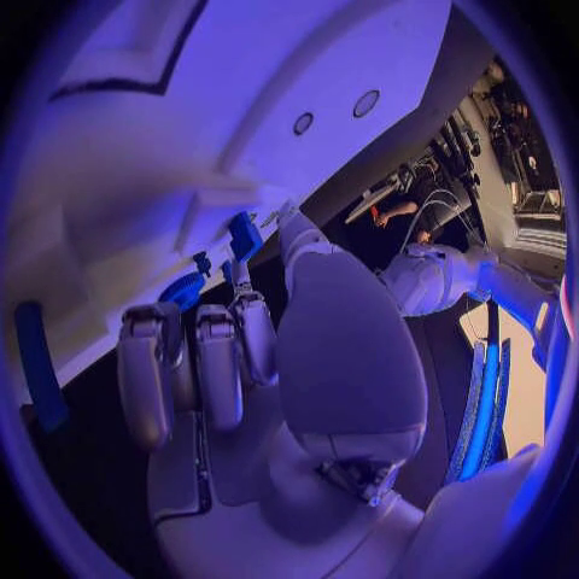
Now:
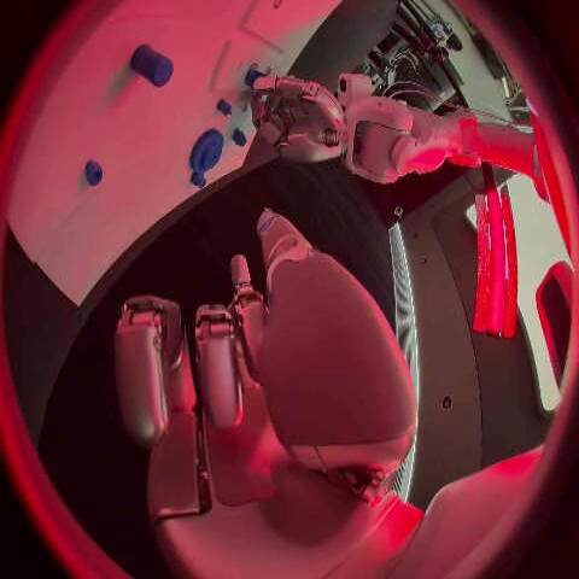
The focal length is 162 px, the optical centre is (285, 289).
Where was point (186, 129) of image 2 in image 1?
[147, 289]
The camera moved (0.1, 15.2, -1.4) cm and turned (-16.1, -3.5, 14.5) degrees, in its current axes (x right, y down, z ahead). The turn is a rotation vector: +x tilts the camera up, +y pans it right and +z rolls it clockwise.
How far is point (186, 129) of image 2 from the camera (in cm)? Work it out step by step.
Same point in image 1: (147, 289)
Lens distortion: too large to triangulate
Depth ≈ 13.7 cm
